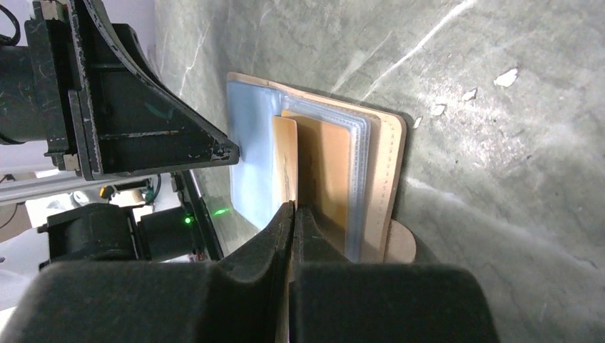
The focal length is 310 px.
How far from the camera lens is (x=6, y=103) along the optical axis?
0.17 m

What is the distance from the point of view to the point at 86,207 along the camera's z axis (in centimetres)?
33.8

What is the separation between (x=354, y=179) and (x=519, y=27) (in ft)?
0.23

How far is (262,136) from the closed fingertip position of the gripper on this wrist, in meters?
0.06

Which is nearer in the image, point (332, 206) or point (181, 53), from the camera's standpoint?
point (332, 206)

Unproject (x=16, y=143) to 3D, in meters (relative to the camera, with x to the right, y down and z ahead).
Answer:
(-0.179, -0.016, 0.188)

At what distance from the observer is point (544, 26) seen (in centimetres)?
7.0

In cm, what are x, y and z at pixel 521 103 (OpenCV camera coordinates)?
(5.3, -1.7, 7.7)

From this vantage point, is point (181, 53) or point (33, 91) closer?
point (33, 91)

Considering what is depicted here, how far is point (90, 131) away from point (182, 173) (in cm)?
24.6

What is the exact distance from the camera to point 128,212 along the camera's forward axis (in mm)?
370

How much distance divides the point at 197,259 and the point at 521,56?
397 millimetres

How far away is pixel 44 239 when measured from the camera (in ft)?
1.02

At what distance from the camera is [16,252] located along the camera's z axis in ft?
0.97

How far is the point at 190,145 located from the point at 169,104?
28mm

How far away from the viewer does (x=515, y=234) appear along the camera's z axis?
83 mm

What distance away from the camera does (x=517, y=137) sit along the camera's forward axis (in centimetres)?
7.9

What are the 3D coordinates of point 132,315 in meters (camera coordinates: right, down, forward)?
(-0.017, 0.014, 0.030)

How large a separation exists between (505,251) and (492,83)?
4.6cm

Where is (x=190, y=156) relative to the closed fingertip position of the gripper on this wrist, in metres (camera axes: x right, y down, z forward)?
(-0.070, -0.027, 0.049)

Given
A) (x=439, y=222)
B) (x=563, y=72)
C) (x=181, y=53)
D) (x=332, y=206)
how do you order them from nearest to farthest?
(x=563, y=72) → (x=439, y=222) → (x=332, y=206) → (x=181, y=53)

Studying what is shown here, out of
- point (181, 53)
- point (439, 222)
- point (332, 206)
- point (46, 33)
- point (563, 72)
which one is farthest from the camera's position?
point (181, 53)

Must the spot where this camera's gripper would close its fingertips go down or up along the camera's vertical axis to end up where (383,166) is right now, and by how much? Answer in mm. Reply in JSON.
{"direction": "up", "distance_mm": 20}

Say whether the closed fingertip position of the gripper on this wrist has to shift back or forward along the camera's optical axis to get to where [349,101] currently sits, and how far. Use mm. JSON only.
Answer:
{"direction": "back", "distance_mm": 21}

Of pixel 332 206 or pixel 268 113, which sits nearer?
pixel 332 206

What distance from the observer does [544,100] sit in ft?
0.24
